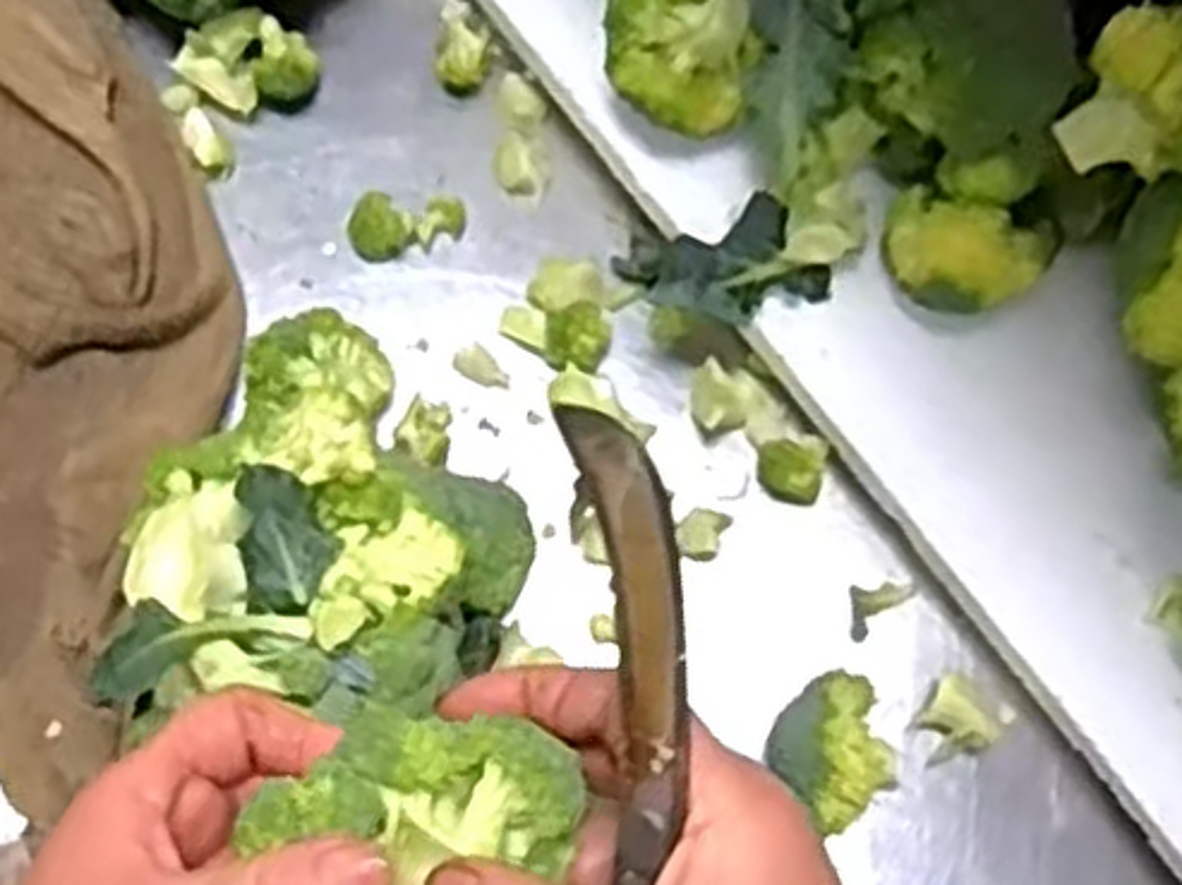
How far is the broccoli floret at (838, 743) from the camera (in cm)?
51.1
